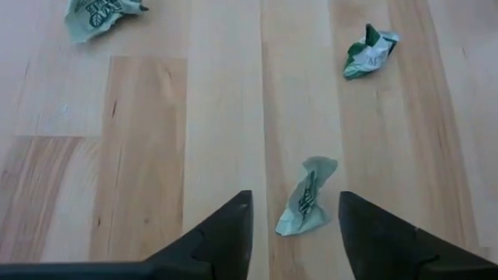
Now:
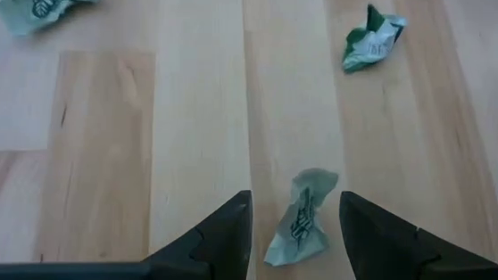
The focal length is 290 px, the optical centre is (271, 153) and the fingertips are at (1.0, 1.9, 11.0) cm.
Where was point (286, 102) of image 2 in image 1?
[295, 102]
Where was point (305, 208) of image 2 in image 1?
[310, 187]
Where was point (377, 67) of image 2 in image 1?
[372, 75]
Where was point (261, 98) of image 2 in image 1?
[274, 99]
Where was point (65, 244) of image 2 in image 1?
[117, 212]
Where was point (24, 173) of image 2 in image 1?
[84, 155]
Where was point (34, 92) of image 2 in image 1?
[90, 89]
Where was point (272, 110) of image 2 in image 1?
[284, 109]
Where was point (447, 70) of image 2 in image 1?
[433, 80]
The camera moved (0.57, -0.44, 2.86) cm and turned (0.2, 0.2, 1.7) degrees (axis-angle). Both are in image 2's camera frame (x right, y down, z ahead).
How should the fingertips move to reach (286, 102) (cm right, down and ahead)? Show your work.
Same point in image 1: (295, 102)
Lens distortion: small
Without the rotation = (295, 102) rotated by (-0.2, -0.2, -1.7) degrees = (292, 102)
Parallax in x = 292 − 286 = 6 px, too small to triangulate
Estimated depth ≈ 14.3 cm
Right of the camera = (x − centre x) × depth / focal length = (286 − 271) × 14.3 / 290 = 0.7 cm
Down from the camera = (y − centre y) × depth / focal length = (102 − 153) × 14.3 / 290 = -2.5 cm
Offset = (right, down, depth) − fingertips = (0.7, -2.5, 14.3) − (1.0, 1.9, 11.0) = (-0.3, -4.4, 3.3) cm
If I closed now, would that point be between the fingertips? no
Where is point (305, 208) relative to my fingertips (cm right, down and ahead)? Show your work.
Same point in image 1: (310, 187)
Lens distortion: small
Without the rotation = (310, 187) rotated by (-0.2, -0.2, -1.7) degrees = (310, 187)
Parallax in y = 187 − 208 = -21 px
Pixels from centre = 187 − 153 = 34 px
Depth = (focal length × move down − pixels from centre × move ahead) / parallax = (290 × (-0.44) − 34 × 2.86) / (-21) = (-127.6 − 97.24) / (-21) = -224.84 / (-21) = 10.7 cm
Right of the camera = (x − centre x) × depth / focal length = (305 − 271) × 10.7 / 290 = 1.3 cm
Down from the camera = (y − centre y) × depth / focal length = (208 − 153) × 10.7 / 290 = 2.0 cm
Offset = (right, down, depth) − fingertips = (1.3, 2.0, 10.7) − (1.0, 1.9, 11.0) = (0.3, 0.1, -0.3) cm
If I closed now, would that point be between the fingertips? yes
